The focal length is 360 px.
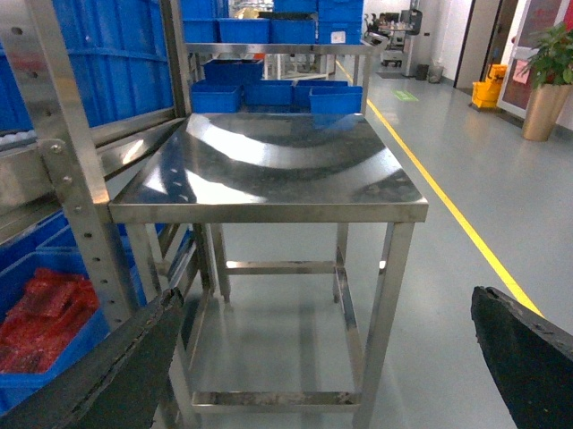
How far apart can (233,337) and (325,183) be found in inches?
35.13

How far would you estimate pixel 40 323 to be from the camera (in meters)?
0.885

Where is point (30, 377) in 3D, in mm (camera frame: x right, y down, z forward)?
(-458, 272, 628)

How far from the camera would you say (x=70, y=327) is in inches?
34.87

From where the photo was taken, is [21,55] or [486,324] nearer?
[486,324]

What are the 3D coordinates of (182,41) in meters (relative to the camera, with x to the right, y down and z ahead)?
(-0.321, -0.529, 1.040)

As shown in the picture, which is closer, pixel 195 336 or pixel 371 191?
pixel 371 191

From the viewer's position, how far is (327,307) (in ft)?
4.954

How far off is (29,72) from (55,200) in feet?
0.602

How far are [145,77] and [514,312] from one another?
1.101 meters

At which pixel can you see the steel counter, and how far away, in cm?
(269, 160), 80.0 cm

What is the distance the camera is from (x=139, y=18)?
3.120 feet

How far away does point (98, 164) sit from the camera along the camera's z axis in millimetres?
565

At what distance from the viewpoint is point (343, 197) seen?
634 mm

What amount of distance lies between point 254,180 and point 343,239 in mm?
743

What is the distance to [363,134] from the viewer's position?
97.1cm

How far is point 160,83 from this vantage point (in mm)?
1091

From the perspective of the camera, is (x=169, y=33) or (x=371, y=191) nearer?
(x=371, y=191)
